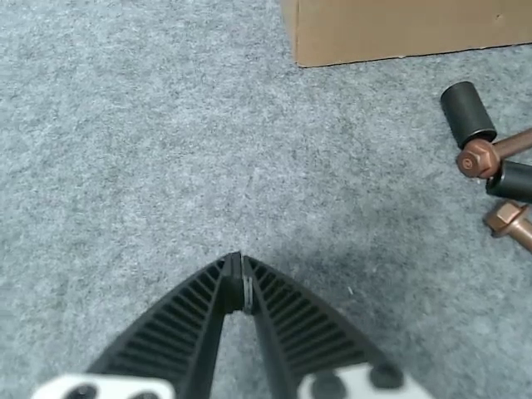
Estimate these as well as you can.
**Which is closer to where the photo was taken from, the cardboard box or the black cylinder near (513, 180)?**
It looks like the black cylinder is nearer.

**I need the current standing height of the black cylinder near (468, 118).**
It's 17 mm tall.

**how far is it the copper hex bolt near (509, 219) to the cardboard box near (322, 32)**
Estimated: 136 mm.

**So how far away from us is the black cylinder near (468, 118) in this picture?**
I'd estimate 196 mm.

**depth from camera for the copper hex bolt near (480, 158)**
184 mm from the camera.

